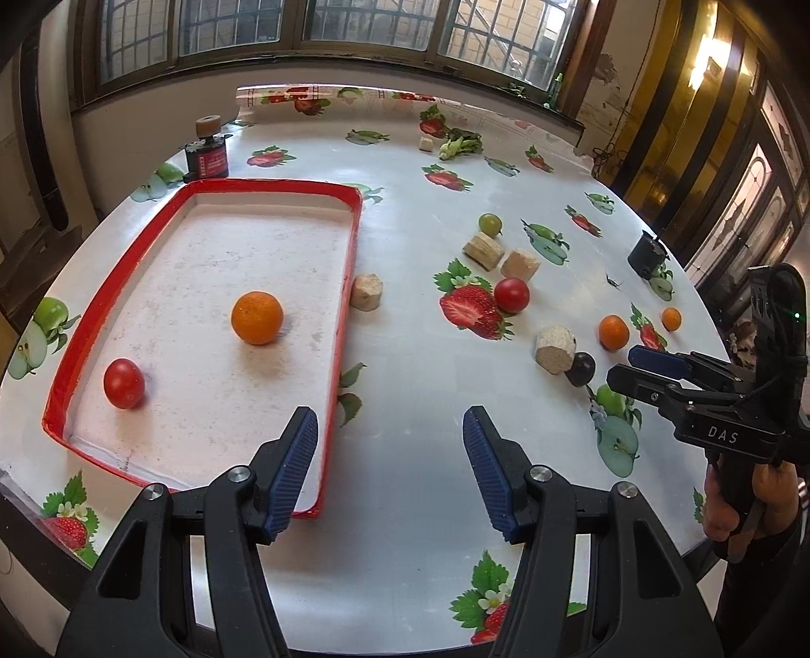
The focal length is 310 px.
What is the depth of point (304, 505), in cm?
14.7
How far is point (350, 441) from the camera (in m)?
0.177
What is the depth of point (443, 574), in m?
0.134
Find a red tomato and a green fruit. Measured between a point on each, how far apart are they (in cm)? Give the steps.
Red tomato: at (510, 293), depth ≈ 25.3 cm
Green fruit: at (490, 222), depth ≈ 32.3 cm
Offset across the image ≈ 9.1 cm
Depth offset = 32.3 − 25.3 = 7.0 cm
Straight-line distance = √(offset across the image² + depth offset²) = √(9.1² + 7.0²) = 11.5 cm
